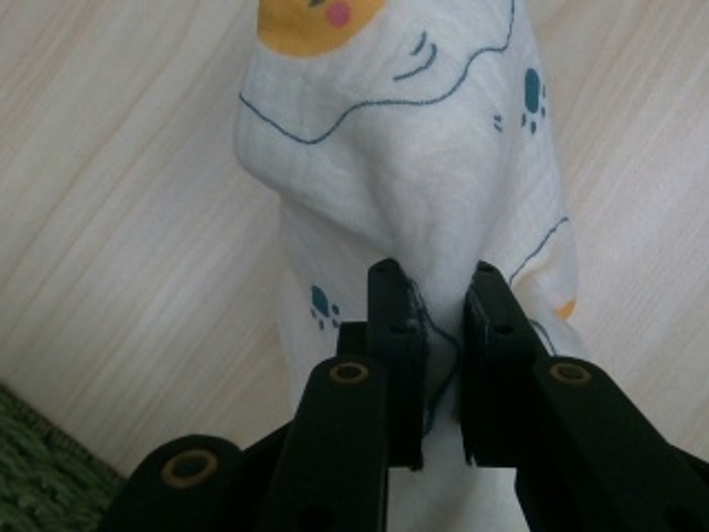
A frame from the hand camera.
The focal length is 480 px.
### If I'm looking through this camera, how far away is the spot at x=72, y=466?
Around 19 cm

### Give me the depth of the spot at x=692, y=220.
Around 18 cm

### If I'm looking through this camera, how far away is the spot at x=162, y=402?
Around 20 cm

